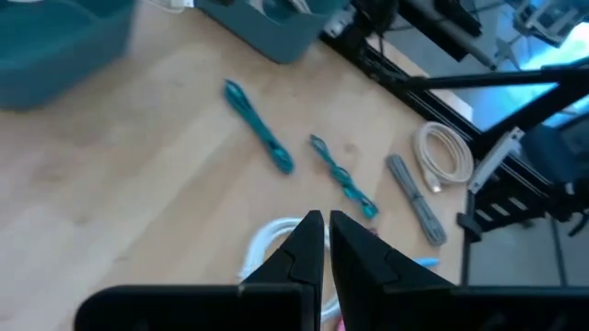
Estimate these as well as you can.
<question>Break down the path from the hand to the small teal plastic bin located at (x=86, y=41) into its three gripper-frame parts. (Unit: metres)</question>
<answer>Left by 0.236m, up by 0.075m, forward by 0.245m.</answer>
